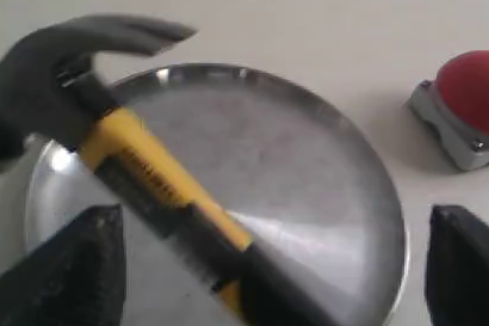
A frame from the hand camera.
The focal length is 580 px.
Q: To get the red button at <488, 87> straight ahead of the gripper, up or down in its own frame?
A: In the tool frame, the vertical direction toward the red button at <488, 87> is down.
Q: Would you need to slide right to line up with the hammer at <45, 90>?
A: Nope.
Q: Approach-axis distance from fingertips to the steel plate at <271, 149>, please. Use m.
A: Estimated 0.317 meters.
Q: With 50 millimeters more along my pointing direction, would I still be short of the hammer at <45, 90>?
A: Yep.
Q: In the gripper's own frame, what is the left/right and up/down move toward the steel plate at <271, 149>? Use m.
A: It's 0.004 meters to the left and 0.135 meters down in the gripper's frame.
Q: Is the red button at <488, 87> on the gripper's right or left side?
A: That's right.
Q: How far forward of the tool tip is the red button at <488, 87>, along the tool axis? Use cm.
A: Approximately 34.6 centimeters.
